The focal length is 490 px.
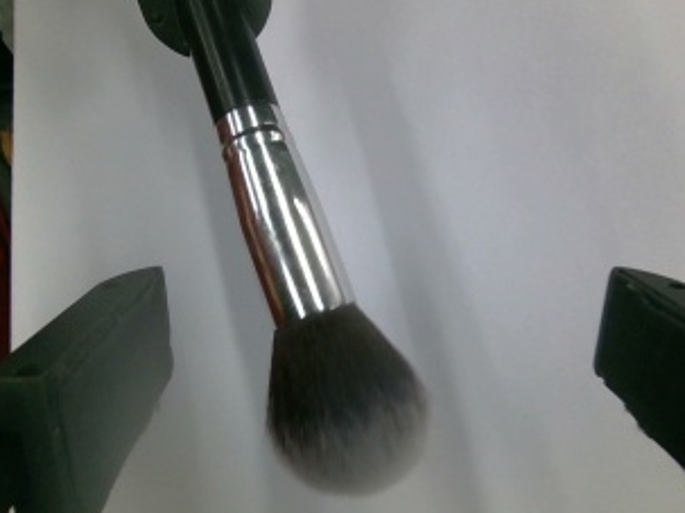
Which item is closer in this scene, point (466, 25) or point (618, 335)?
point (618, 335)

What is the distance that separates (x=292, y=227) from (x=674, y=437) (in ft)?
0.251

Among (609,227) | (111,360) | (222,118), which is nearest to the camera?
(111,360)

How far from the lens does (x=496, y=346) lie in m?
0.176

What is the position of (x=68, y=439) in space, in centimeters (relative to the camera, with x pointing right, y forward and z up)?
(-3.6, 6.3, -2.4)

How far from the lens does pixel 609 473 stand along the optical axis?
0.544ft

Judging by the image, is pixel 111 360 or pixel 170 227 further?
pixel 170 227

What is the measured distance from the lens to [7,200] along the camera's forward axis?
0.260 meters

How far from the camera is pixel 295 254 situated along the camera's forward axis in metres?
0.102

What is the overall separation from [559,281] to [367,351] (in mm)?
111

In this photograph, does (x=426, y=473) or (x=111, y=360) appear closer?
(x=111, y=360)

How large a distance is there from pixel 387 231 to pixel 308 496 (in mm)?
97

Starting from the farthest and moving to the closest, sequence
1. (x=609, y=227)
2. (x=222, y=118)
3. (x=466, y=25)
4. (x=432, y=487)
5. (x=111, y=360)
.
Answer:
(x=466, y=25), (x=609, y=227), (x=432, y=487), (x=222, y=118), (x=111, y=360)

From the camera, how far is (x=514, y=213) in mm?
187

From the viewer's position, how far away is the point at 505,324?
17.8 centimetres

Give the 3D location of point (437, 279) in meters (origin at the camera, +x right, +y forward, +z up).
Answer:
(0.035, 0.182, -0.008)

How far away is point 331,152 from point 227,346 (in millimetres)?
84

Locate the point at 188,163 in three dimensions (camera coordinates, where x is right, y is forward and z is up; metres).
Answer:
(-0.061, 0.193, 0.037)

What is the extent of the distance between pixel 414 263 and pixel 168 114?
11.6 centimetres

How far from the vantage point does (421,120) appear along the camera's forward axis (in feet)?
0.645

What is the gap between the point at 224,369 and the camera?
0.175m

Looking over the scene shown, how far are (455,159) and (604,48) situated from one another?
0.081 metres

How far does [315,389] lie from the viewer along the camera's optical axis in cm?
9.6
